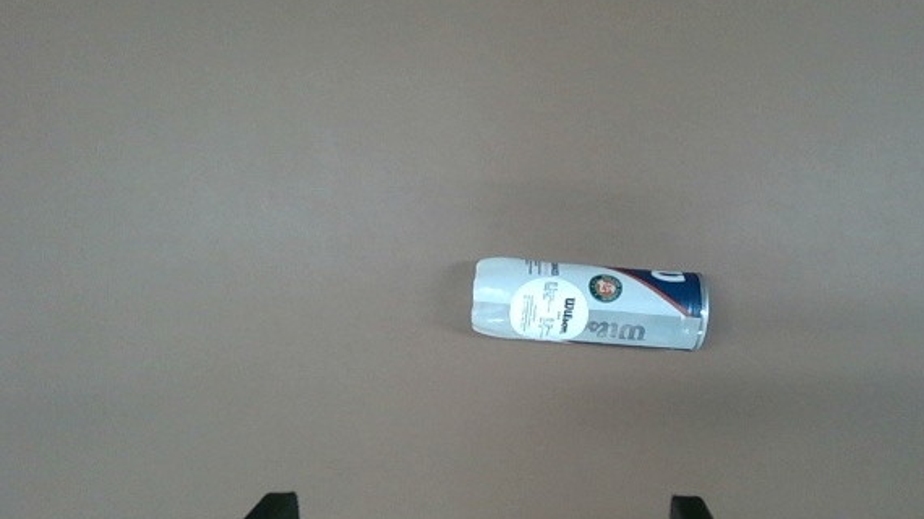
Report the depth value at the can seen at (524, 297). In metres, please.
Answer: 0.562 m from the camera.
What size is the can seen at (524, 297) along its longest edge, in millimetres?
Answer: Probably 210 mm.
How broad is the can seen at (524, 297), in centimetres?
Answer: About 7.0 cm across.
